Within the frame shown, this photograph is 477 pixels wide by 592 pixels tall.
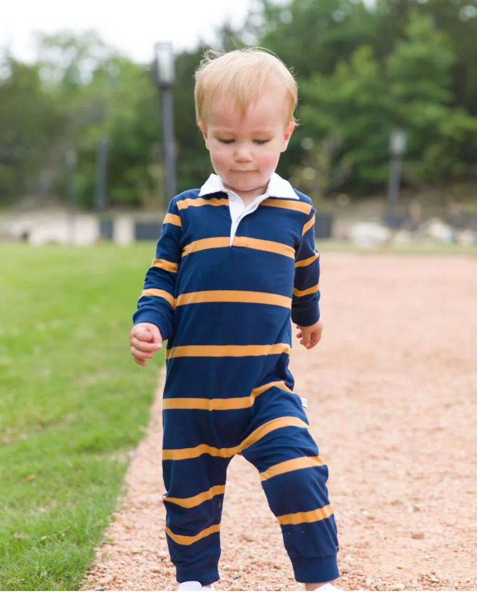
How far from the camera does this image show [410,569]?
2.51 m

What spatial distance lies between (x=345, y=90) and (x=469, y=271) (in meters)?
25.8

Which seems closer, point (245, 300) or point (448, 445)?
point (245, 300)

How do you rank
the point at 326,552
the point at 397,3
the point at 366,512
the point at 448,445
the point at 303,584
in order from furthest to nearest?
the point at 397,3 > the point at 448,445 > the point at 366,512 > the point at 303,584 > the point at 326,552

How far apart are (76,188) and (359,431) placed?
4426 cm

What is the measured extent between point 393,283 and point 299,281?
351 inches

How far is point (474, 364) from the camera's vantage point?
5.86 meters

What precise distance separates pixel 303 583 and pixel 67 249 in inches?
589

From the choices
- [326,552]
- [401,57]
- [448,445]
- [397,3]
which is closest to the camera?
[326,552]

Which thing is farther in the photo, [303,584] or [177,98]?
[177,98]

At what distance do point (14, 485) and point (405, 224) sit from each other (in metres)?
25.7

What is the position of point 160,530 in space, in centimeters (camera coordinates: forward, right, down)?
(286, -30, 90)

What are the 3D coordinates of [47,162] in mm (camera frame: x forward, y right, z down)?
(48250, -12403, -8649)

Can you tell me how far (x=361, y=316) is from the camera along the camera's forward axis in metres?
8.10

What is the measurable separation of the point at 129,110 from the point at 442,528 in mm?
45385

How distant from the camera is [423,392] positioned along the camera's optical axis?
5031 millimetres

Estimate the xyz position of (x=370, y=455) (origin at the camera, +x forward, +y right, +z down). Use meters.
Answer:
(3.77, 0.67, 0.81)

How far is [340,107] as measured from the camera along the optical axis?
37156 mm

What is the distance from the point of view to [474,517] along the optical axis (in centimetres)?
298

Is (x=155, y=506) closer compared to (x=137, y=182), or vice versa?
(x=155, y=506)

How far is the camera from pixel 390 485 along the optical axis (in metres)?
3.35

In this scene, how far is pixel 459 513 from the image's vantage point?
3.02 m

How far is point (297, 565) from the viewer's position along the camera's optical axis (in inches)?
73.1
